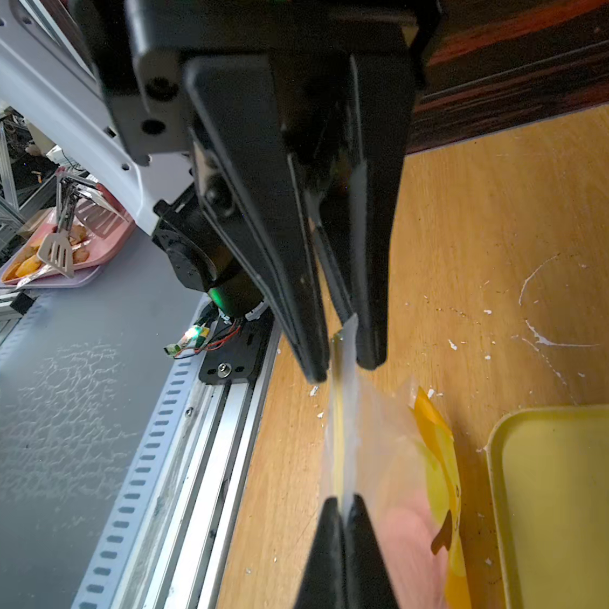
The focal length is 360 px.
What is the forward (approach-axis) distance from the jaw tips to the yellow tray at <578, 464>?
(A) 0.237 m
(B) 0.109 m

(B) 0.109 m

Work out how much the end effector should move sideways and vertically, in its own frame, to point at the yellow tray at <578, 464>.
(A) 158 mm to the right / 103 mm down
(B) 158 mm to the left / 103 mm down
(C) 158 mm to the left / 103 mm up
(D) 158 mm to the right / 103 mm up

(A) 158 mm to the right / 103 mm down

